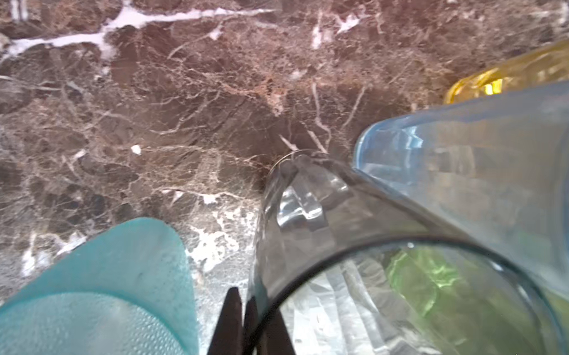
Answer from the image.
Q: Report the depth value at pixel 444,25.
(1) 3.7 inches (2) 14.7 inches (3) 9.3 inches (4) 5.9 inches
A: 3
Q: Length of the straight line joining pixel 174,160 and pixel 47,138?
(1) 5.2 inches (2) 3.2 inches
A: 2
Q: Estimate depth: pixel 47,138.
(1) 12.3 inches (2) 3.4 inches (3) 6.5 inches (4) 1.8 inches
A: 3
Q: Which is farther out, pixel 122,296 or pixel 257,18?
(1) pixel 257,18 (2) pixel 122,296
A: 1
